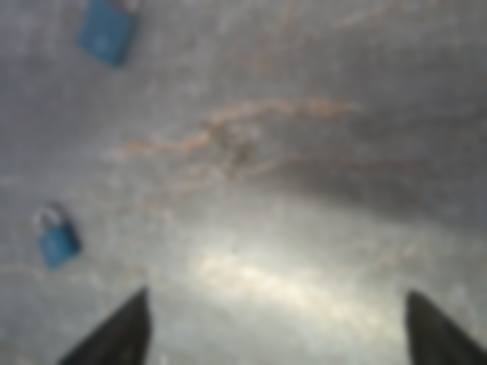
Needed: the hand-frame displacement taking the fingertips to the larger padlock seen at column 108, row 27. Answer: left: 11.6 cm, up: 7.2 cm, forward: 14.9 cm
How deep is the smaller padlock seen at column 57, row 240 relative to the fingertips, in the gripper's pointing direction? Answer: 9.9 cm
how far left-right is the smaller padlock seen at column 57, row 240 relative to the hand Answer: left: 16.5 cm
